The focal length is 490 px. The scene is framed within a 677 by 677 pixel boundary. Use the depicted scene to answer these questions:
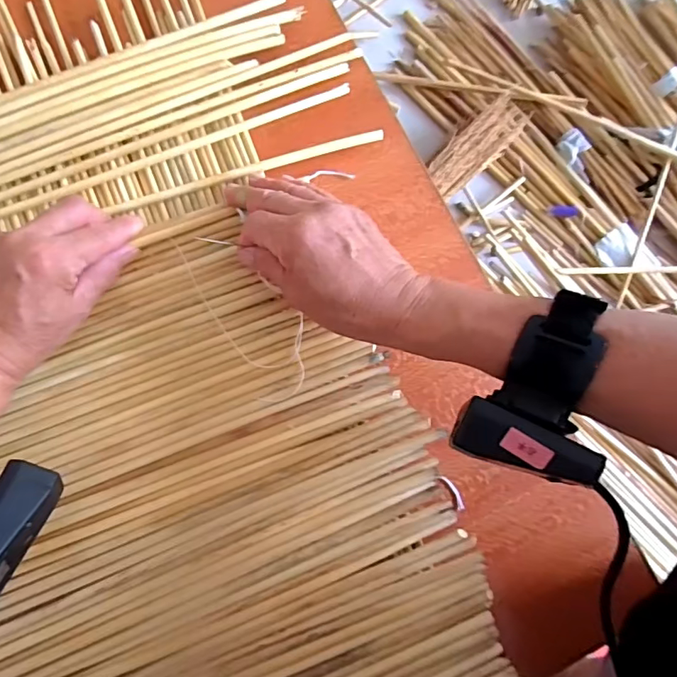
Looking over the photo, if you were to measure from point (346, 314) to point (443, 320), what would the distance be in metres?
0.056

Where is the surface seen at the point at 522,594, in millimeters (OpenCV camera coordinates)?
(133, 192, 407)

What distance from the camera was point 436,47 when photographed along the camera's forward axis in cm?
70.7

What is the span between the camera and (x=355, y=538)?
0.360 m

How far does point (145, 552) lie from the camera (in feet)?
1.113

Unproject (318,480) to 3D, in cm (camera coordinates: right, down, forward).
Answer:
(-1.8, 10.3, 36.3)

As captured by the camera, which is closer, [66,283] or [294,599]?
[66,283]

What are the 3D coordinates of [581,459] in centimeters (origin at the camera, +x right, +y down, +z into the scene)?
(12.2, 6.2, 28.2)

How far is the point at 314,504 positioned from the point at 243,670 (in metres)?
0.118

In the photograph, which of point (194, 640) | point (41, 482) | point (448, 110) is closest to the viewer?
point (41, 482)

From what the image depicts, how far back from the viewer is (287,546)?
1.149 feet

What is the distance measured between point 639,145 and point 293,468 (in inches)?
26.06

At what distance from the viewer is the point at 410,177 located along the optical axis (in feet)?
1.381

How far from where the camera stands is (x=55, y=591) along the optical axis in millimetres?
320

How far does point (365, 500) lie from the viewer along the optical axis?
37.0cm

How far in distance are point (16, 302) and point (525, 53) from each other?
72.9cm

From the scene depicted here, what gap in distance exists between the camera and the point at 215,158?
38.8 cm

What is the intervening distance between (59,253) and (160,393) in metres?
0.123

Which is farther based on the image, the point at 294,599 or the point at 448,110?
the point at 448,110

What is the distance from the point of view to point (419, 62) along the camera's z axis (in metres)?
0.703

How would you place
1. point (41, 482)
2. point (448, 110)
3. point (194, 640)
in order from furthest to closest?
point (448, 110) → point (194, 640) → point (41, 482)

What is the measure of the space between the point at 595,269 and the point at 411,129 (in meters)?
0.299

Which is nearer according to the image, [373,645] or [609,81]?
[373,645]
